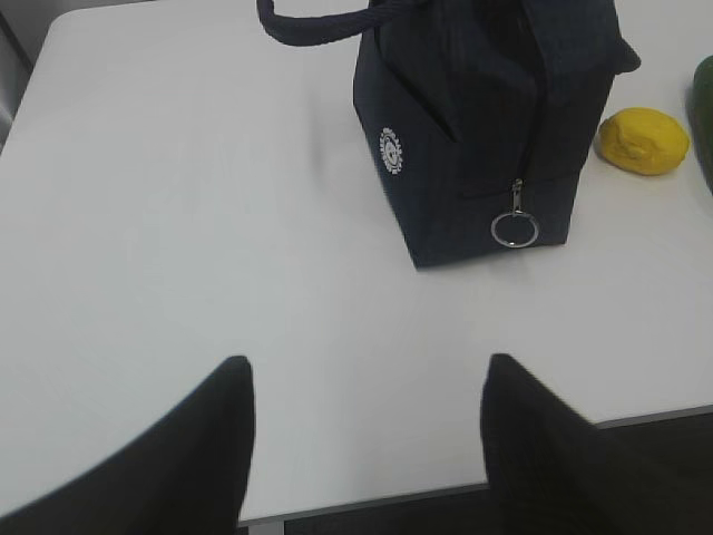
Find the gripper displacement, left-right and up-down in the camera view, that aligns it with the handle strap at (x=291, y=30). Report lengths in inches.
1.7 inches to the left, 3.0 inches up
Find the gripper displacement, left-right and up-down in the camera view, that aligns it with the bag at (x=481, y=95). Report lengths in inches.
2.6 inches to the right, 1.7 inches up
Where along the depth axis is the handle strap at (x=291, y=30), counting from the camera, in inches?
13.0 inches
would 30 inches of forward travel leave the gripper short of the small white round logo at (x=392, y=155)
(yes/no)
No
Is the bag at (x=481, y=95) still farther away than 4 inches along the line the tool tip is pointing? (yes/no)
Yes
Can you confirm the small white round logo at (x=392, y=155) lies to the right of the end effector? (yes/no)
Yes
